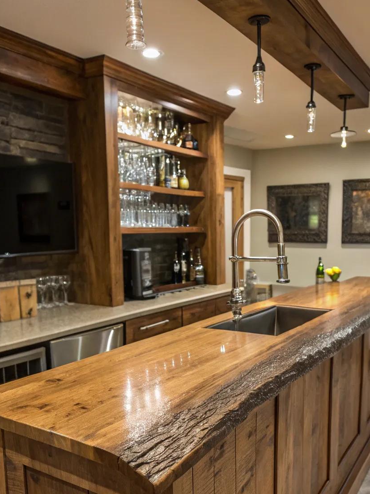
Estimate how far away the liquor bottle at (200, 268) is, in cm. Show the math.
Edge pixels: (199, 248), (200, 285)
Actual size ≈ 34.3 cm
Size in pixels = √((200 - 199)² + (285 - 248)²) = 37 px
Focal length ≈ 490 px
Depth = focal length · actual size / size in pixels = 490 · 34.3 / 37 = 454.2 cm
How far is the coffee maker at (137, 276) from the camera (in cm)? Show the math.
Edge pixels: (135, 248), (140, 299)
Actual size ≈ 39.1 cm
Size in pixels = √((140 - 135)² + (299 - 248)²) = 51 px
Depth = focal length · actual size / size in pixels = 490 · 39.1 / 51 = 375.7 cm
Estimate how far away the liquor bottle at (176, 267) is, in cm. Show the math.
Edge pixels: (175, 250), (175, 284)
Actual size ≈ 30.5 cm
Size in pixels = 284 - 250 = 34 px
Depth = focal length · actual size / size in pixels = 490 · 30.5 / 34 = 439.6 cm
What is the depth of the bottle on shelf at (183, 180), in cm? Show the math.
Edge pixels: (183, 168), (183, 190)
Actual size ≈ 18.8 cm
Size in pixels = 190 - 168 = 22 px
Depth = focal length · actual size / size in pixels = 490 · 18.8 / 22 = 418.7 cm
